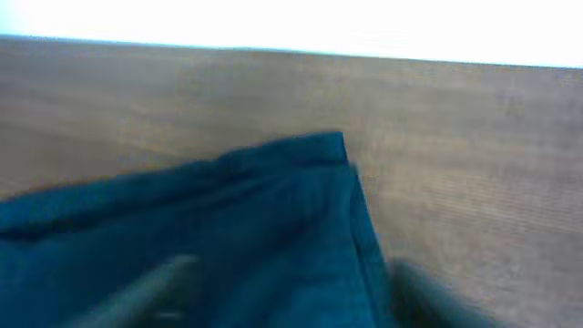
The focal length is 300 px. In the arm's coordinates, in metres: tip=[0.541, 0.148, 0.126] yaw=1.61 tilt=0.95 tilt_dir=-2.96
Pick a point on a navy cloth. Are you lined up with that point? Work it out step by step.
Navy cloth: at (260, 210)
Where the gripper would land if lowered vertically: (325, 301)
Error right in the picture ≈ -0.051 m
Error up in the picture ≈ 0.070 m
Picture right, in the arm's axes = (cos(yaw), sin(yaw)) = (cos(1.61), sin(1.61)) = (-0.039, 0.999)
Picture up, in the arm's axes = (-sin(yaw), cos(yaw)) = (-0.999, -0.039)
Move = error right · picture right + error up · picture up = -0.051 · (-0.039, 0.999) + 0.070 · (-0.999, -0.039) = (-0.068, -0.054) m
Target = tip + move = (0.541, 0.148) + (-0.068, -0.054) = (0.473, 0.094) m
Distance to move = √((-0.068)² + (-0.054)²) = 0.087 m
Lined up (within 0.02 m)? 0.087 ≥ 0.02, so no
